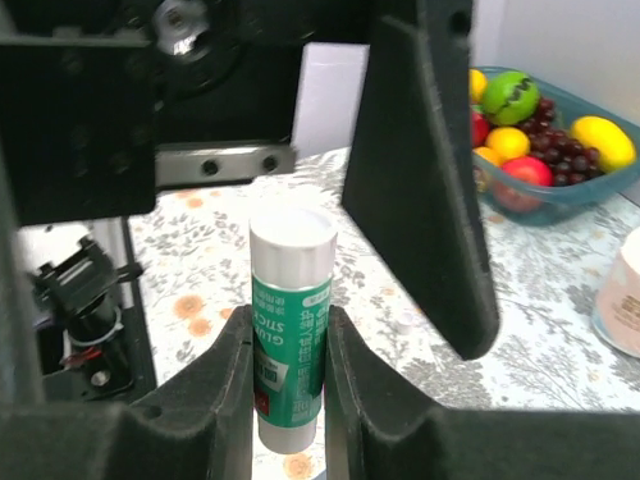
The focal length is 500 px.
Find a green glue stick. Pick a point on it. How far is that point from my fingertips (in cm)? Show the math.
Where the fingertips would meet: pixel (294, 317), depth ≈ 14.9 cm
Green glue stick: pixel (291, 240), depth ≈ 10.7 cm
Forward = object depth - fingertip depth = 10.7 - 14.9 = -4.2 cm
Right of the fingertips ≈ 0.0 cm
Down from the fingertips ≈ -2.2 cm
Straight-line distance = √(forward² + right² + down²) = √((-4.2)² + 0.0² + (-2.2)²) = 4.7 cm
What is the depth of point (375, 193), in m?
0.14
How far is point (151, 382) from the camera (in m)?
0.57
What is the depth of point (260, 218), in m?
0.11
